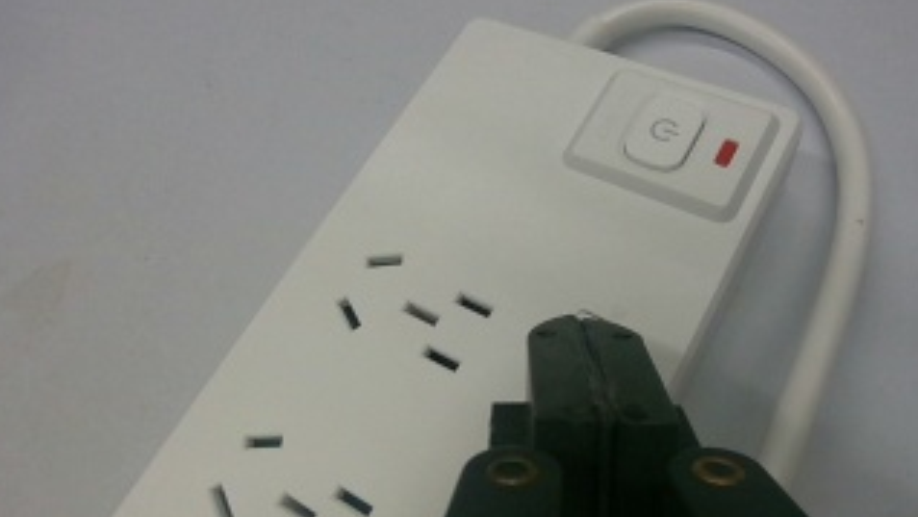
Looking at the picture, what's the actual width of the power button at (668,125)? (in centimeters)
1.3 centimeters

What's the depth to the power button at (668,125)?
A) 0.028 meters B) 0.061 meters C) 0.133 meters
C

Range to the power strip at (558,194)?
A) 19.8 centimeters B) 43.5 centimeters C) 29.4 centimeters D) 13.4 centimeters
D

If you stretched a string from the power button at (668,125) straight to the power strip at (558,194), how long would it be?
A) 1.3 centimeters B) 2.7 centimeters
B

